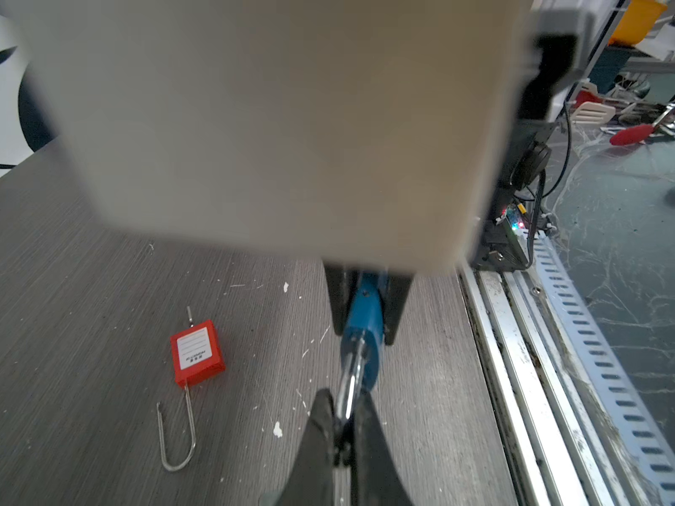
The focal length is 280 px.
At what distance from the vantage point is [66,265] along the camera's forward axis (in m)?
0.354

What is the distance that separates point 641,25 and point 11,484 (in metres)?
1.188

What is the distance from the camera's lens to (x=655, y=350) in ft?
0.950

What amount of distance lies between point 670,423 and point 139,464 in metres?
0.450

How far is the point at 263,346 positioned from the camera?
293mm

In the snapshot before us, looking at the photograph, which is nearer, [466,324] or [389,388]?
[389,388]

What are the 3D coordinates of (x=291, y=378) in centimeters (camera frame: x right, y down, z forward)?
(-4.3, 11.1, 27.5)

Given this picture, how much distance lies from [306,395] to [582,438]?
240 millimetres

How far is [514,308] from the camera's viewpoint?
33.0cm

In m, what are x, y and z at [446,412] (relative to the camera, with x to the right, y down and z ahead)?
(0.099, 0.134, 0.259)

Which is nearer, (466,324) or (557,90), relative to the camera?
(557,90)

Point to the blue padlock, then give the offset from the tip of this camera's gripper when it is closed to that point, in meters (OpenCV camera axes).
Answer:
(365, 337), offset (0.009, -0.021, 0.001)

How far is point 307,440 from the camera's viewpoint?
7.1cm

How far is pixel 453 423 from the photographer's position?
254 mm

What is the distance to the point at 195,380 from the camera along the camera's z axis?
268mm

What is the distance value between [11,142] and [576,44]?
78.5cm

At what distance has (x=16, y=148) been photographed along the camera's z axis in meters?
0.510

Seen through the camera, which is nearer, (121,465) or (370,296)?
(370,296)
